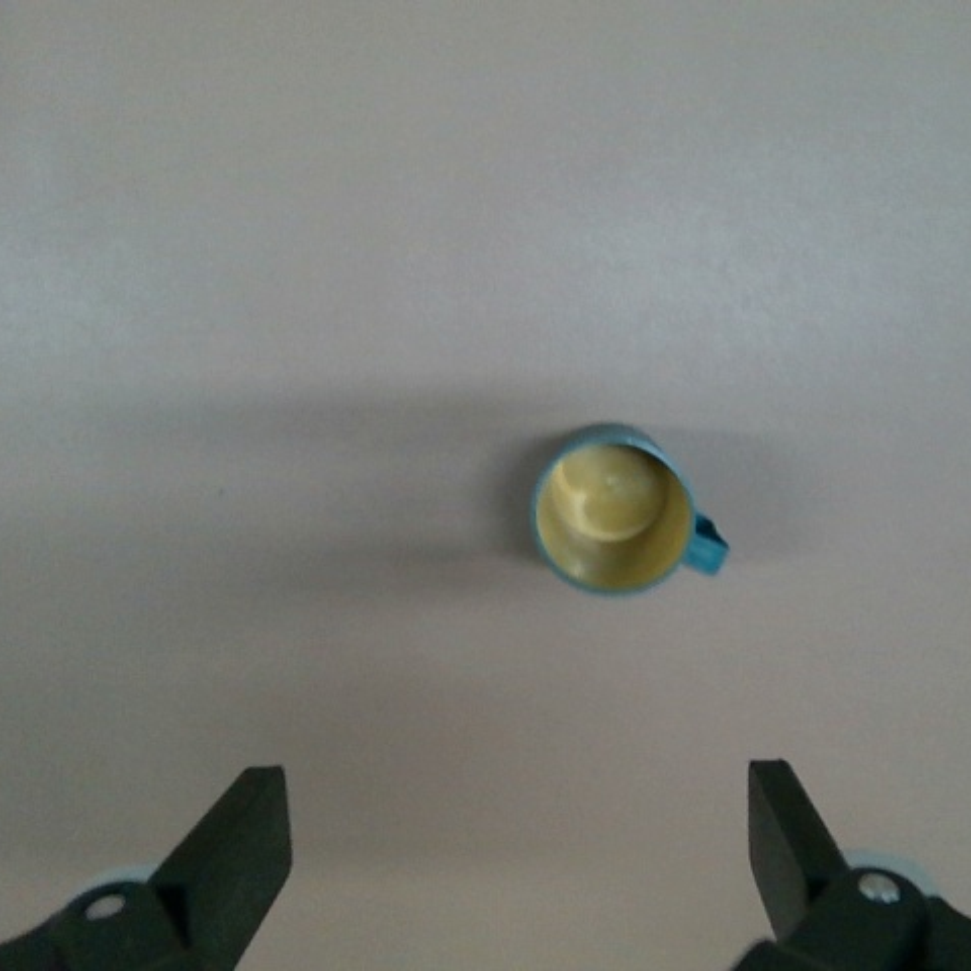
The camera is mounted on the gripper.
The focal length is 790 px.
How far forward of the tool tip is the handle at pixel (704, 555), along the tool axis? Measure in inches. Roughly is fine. 12
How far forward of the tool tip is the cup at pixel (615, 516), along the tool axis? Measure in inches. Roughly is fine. 13
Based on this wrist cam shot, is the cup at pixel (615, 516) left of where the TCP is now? no
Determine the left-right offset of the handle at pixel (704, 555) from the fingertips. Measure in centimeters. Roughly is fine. right 9
